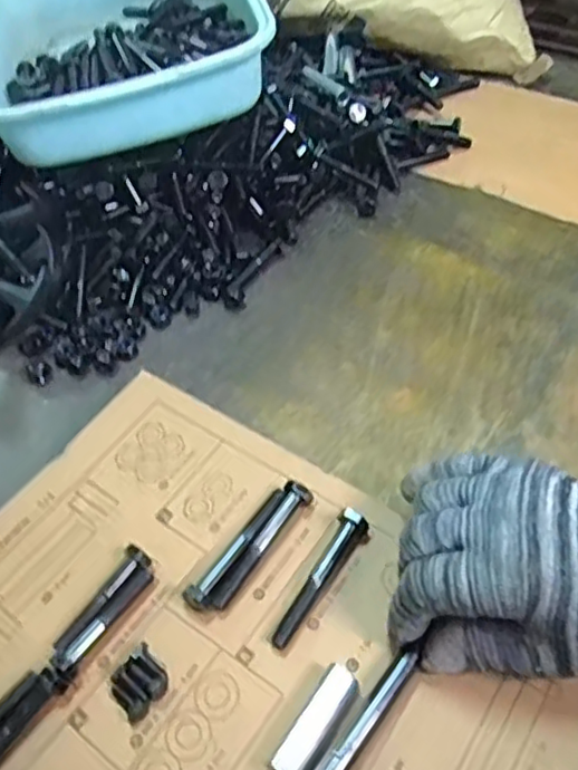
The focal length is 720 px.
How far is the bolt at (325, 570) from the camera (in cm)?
35.9
